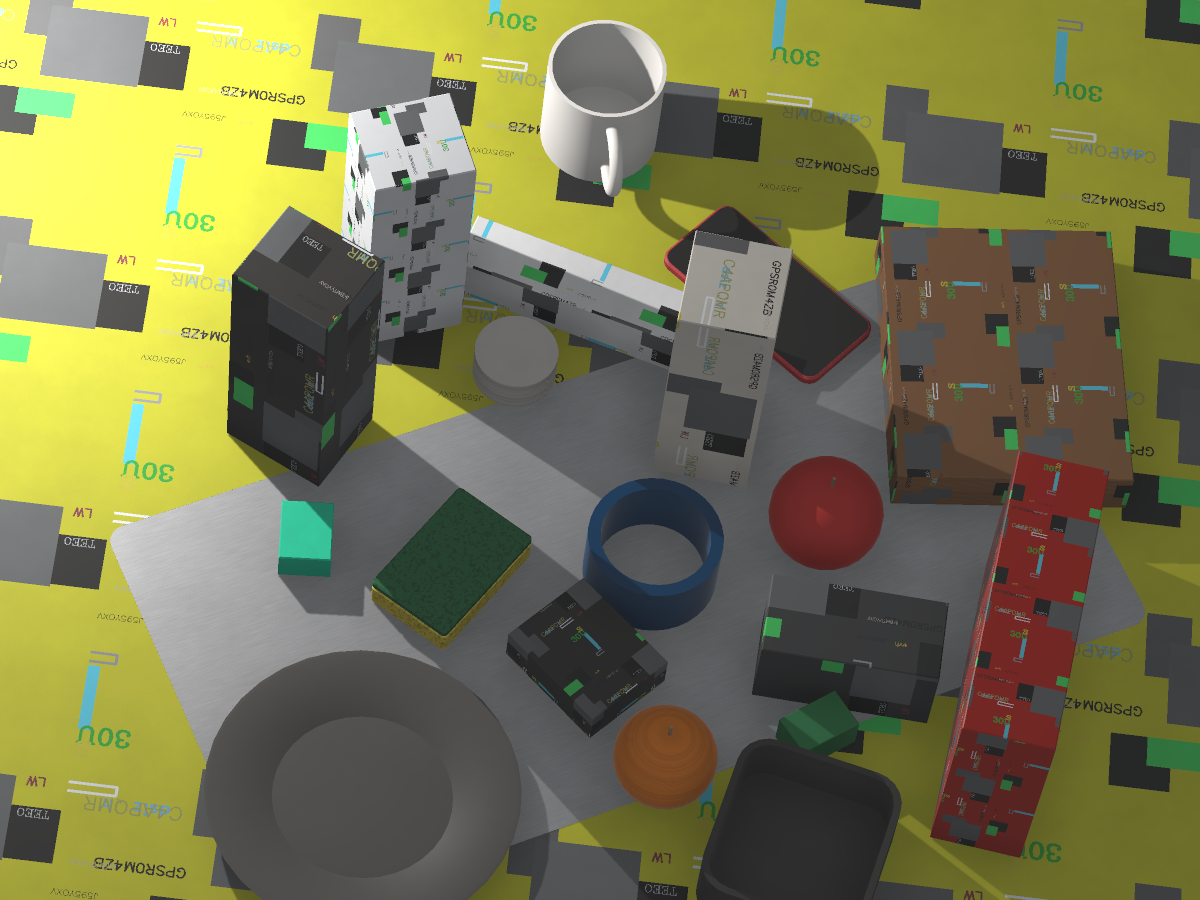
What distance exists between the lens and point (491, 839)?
11.222 feet

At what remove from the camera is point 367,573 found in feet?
11.59

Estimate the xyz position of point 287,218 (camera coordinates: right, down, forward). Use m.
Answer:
(-0.209, -0.155, 3.436)

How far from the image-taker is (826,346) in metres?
3.65

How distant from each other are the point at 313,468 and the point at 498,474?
13.2 centimetres

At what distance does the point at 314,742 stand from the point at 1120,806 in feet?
1.80

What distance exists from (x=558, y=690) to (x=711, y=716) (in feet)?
0.35

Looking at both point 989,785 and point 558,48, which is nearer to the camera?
point 989,785

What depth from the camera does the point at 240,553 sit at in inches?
139.11

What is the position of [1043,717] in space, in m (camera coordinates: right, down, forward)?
(0.288, 0.174, 3.337)

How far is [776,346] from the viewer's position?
3.65m

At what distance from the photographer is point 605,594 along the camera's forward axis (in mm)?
3512

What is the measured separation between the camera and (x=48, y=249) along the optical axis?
365.0 centimetres

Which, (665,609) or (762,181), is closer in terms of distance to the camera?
(665,609)

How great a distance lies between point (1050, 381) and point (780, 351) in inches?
7.59

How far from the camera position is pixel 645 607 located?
3.50 meters
